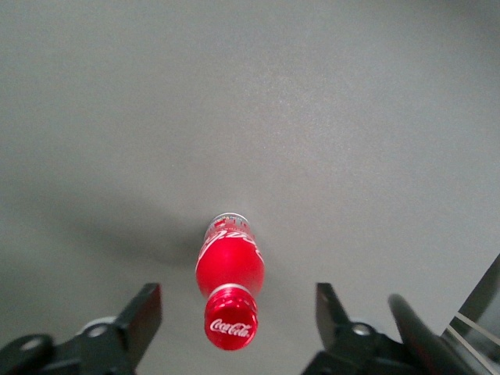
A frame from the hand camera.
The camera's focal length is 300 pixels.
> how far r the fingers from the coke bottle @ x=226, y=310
My estimate: 1.0 in.
